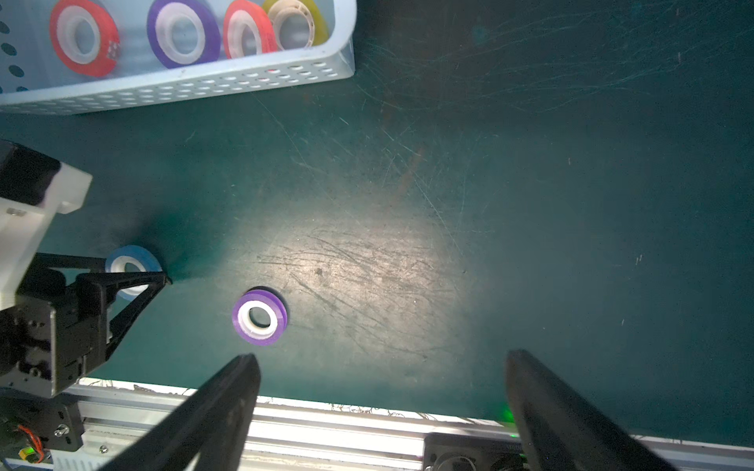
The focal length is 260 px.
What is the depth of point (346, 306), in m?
0.256
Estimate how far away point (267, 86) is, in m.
0.205
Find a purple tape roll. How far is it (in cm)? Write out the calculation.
Location: (260, 336)
Edge pixels: (237, 301), (281, 333)
Size in pixels = √((281 - 237)² + (333 - 301)²) = 54 px
True size ≈ 5.2 cm
Depth = focal length × true size / size in pixels = 260 × 5.2 / 54 = 25.0 cm
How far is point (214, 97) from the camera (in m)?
0.224
